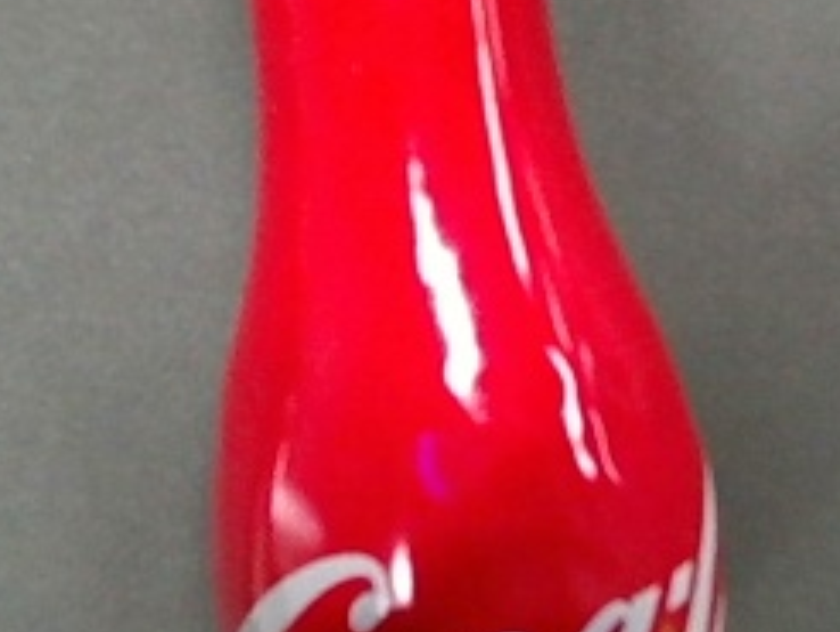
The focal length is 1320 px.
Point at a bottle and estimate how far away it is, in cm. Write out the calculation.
Location: (466, 548)
Endpoints: (222, 407), (676, 380)
Apparent size = sqrt((676 - 222)^2 + (407 - 380)^2) = 455 px
Real size ≈ 4.0 cm
Distance = focal length * real size / apparent size = 1320 * 4.0 / 455 = 11.6 cm
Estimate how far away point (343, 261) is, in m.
0.109
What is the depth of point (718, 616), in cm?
12.3
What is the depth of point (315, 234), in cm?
11.1
